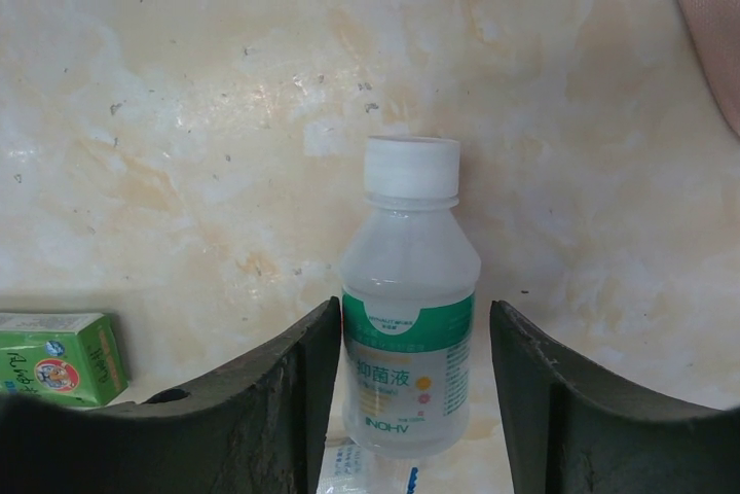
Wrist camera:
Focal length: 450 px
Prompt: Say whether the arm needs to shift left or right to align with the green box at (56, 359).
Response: Left.

